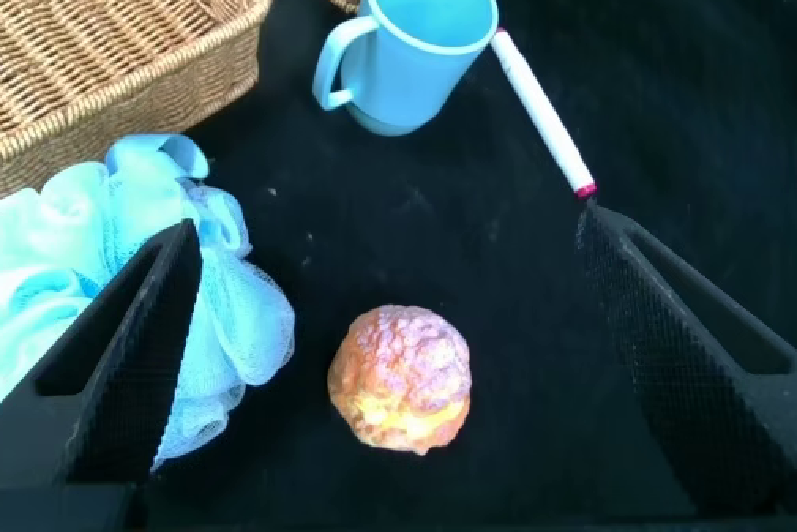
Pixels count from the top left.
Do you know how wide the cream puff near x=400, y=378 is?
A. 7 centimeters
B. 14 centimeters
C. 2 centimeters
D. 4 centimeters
A. 7 centimeters
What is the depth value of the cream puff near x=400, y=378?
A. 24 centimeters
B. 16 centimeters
A. 24 centimeters
